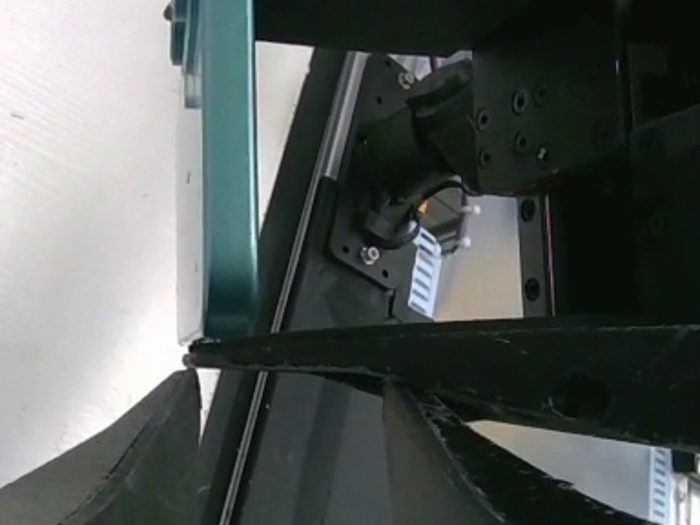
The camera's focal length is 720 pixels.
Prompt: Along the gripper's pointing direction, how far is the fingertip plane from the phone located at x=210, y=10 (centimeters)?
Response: 2

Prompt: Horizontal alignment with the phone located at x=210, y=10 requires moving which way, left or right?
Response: left

